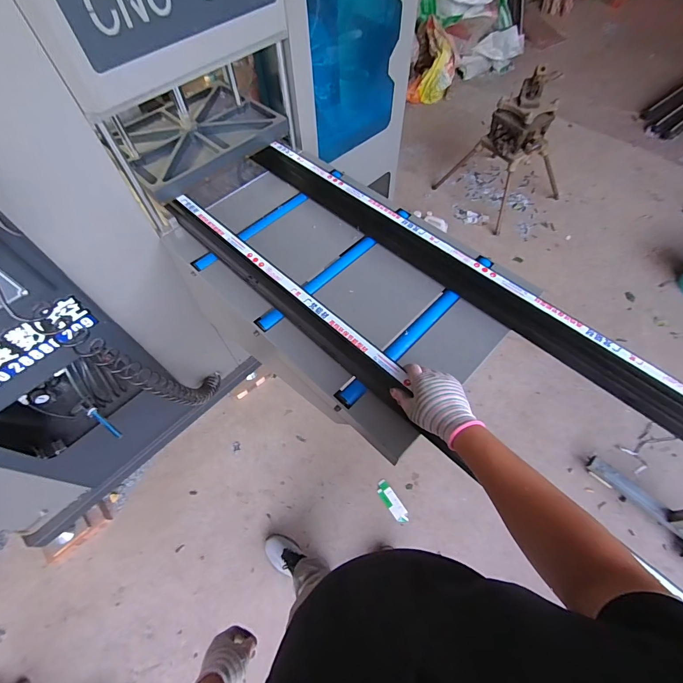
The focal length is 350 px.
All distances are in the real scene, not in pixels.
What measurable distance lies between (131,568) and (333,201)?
156.1cm

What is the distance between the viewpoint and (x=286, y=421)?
163.4cm

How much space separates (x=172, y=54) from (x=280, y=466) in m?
1.416

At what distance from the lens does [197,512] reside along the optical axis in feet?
4.788

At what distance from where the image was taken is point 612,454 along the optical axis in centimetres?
156.2

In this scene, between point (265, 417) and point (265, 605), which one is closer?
point (265, 605)

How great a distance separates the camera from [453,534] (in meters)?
1.403

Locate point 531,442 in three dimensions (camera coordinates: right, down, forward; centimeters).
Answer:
(84.9, 45.3, 157.2)

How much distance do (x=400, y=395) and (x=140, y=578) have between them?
1.427m

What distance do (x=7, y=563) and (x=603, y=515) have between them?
7.916ft

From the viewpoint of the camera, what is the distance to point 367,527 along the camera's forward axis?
1413mm

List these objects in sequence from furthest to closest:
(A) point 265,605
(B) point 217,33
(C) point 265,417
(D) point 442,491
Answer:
(C) point 265,417 → (D) point 442,491 → (A) point 265,605 → (B) point 217,33

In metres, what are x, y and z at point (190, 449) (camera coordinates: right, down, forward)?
(-0.676, 0.488, 1.568)

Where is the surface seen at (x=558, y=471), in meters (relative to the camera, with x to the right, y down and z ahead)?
(0.931, 0.560, 1.509)

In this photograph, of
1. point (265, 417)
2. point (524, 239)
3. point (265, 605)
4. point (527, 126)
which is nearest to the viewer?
point (265, 605)

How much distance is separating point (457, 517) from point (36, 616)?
1641 millimetres

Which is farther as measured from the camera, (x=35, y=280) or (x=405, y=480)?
(x=405, y=480)

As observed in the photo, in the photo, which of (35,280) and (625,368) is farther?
(35,280)

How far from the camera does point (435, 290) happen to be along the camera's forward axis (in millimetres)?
812

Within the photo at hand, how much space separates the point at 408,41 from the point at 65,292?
120.8 cm

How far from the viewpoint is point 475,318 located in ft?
2.523

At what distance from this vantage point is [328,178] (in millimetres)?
910

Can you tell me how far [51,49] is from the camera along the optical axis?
57.4 cm
